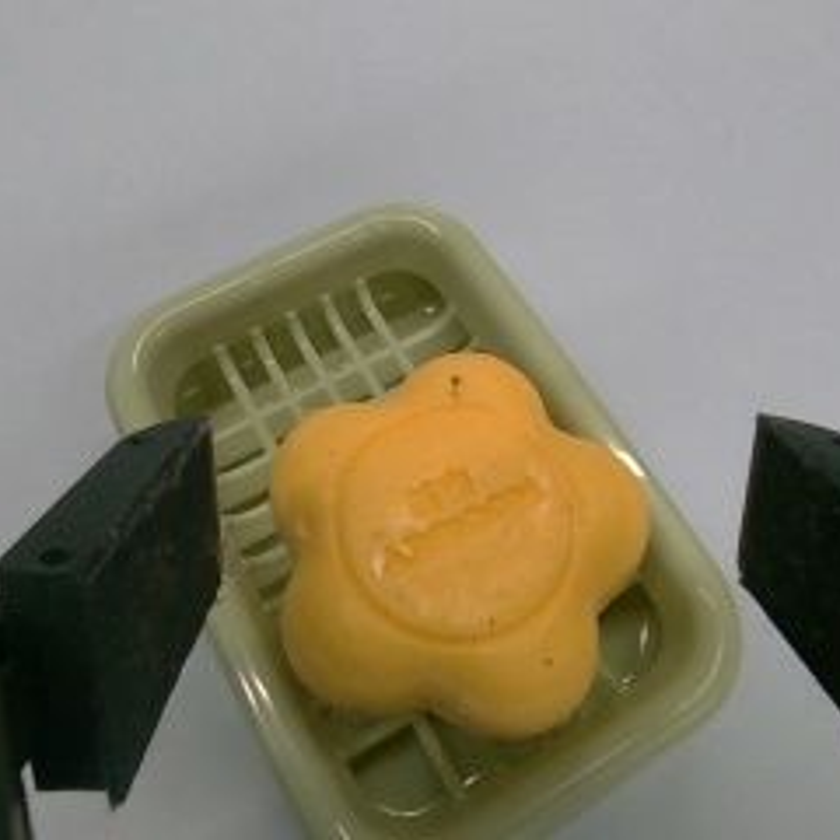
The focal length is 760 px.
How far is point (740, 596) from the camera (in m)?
0.166
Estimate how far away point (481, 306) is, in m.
0.163
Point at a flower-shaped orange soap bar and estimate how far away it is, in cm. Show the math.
Pixel: (463, 519)
Edge pixels: (275, 505), (632, 573)
Span in the image = sqrt((632 - 275)^2 + (573 - 505)^2) = 363 px
True span: about 5.8 cm
Depth = focal length * true span / span in the image = 760 * 5.8 / 363 = 12.1 cm
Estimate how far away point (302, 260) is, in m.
0.165
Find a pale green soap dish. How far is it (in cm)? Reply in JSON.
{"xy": [309, 327], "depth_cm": 17.3}
